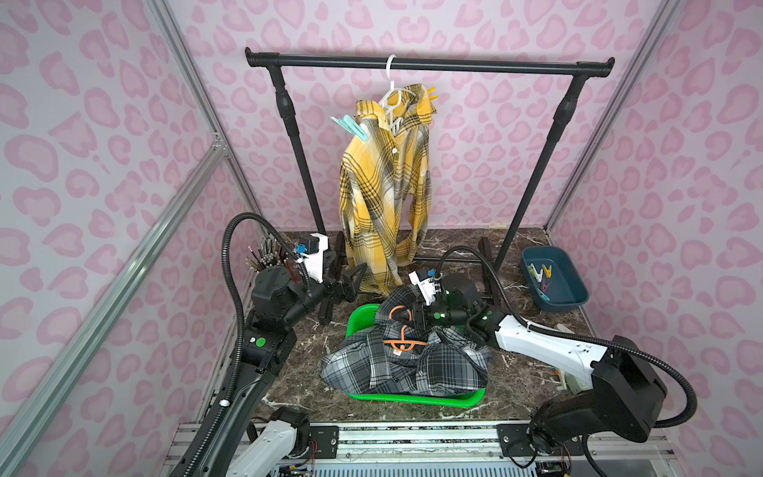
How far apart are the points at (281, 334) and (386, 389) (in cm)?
34.7
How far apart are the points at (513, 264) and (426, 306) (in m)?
0.56
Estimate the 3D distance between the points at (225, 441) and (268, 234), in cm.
96.2
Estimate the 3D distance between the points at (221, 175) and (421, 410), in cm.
95.6
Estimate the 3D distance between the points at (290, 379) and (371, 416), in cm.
25.8
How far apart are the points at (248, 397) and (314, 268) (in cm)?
23.9
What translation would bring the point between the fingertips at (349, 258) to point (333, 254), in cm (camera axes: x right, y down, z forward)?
-4.0, -1.0, 2.1
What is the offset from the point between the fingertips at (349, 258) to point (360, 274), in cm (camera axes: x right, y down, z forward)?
2.9, 3.3, -4.0
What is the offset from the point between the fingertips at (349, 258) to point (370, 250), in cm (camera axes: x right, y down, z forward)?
4.4, -1.9, 5.3
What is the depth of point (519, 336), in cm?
56.1
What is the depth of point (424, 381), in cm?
72.5
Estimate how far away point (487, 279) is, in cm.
103.7
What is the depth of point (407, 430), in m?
0.79
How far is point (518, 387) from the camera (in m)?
0.84
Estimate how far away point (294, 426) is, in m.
0.64
